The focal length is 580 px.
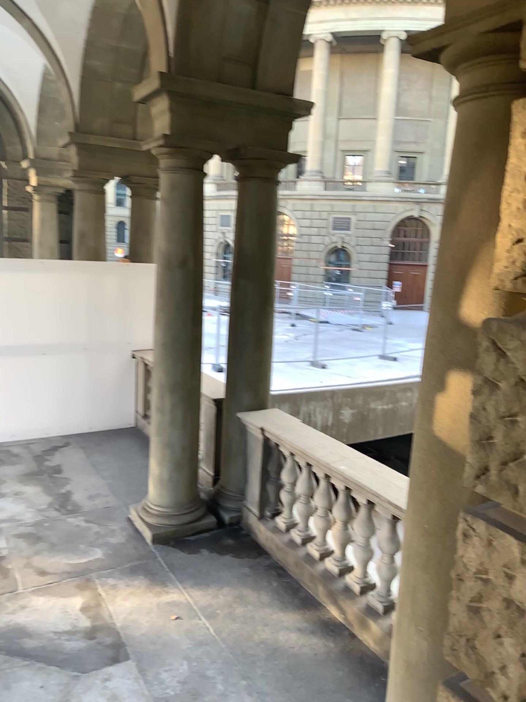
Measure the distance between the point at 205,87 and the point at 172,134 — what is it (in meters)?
0.41

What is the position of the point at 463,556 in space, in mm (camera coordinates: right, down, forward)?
(534, 566, 1549)

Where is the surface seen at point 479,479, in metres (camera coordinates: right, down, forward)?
(0.56, 0.35, 1.49)

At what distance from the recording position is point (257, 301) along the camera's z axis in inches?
192

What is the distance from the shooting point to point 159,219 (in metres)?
4.46

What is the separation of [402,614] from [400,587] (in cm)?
10

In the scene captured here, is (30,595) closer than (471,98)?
No

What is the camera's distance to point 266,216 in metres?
4.78

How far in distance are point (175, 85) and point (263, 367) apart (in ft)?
7.52

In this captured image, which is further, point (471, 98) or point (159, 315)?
point (159, 315)

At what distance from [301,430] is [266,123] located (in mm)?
2400

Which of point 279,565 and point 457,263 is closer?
point 457,263

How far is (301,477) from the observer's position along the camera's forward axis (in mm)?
4316

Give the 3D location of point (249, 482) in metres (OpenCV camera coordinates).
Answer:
(-0.11, 1.17, 4.89)

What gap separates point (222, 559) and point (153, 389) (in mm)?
1413

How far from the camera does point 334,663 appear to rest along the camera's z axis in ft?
11.1

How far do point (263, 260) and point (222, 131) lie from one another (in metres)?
1.05

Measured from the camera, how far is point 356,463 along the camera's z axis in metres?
3.82

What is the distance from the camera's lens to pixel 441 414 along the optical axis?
80.1 inches

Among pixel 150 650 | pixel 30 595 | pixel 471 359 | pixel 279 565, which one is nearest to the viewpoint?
pixel 471 359

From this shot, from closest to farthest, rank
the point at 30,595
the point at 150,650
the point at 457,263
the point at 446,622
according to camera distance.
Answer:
the point at 446,622 < the point at 457,263 < the point at 150,650 < the point at 30,595

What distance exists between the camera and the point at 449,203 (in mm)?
2016

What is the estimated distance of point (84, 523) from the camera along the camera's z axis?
4809mm
